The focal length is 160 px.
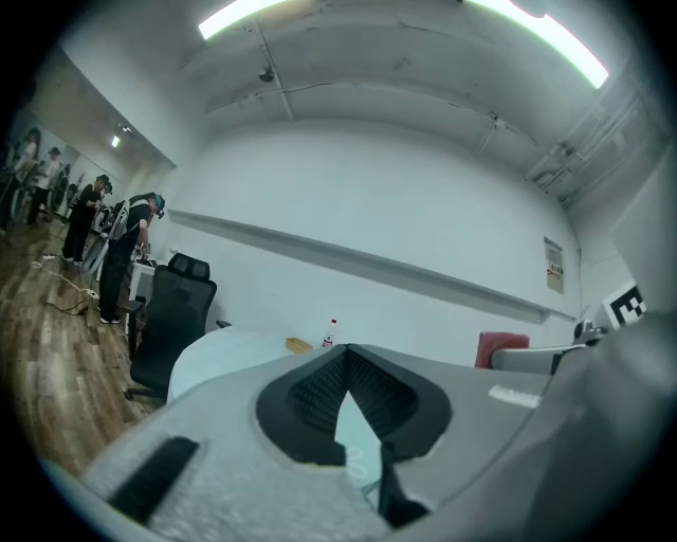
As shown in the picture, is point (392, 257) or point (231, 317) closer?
point (392, 257)

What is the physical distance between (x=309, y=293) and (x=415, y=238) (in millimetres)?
905

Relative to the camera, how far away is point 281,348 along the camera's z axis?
826mm

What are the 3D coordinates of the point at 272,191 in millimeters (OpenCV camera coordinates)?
(-629, -721, 1308)

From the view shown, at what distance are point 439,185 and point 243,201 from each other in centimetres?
179.3

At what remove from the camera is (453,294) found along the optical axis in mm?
1123

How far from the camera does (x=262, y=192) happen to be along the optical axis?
51.92 inches

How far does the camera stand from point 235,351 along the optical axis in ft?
1.97

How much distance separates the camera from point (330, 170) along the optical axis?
4.230ft

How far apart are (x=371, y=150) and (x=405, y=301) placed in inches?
55.07

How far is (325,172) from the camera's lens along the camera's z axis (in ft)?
4.24

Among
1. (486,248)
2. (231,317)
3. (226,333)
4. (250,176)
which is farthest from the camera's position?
(250,176)

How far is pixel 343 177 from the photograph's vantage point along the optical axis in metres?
1.26

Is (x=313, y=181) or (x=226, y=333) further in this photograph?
(x=313, y=181)

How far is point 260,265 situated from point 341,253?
72.4cm

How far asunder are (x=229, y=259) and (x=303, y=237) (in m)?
0.84

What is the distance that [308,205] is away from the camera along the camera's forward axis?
1.23 meters

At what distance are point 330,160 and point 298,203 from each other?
0.54m

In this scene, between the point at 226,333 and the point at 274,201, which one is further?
the point at 274,201

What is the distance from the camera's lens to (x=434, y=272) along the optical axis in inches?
41.42

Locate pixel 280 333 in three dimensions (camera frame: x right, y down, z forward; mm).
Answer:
(-488, 520, 1196)

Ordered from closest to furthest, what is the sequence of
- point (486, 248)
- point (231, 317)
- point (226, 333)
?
point (226, 333) → point (486, 248) → point (231, 317)

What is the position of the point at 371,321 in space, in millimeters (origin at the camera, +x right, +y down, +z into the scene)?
(229, 386, 1153)
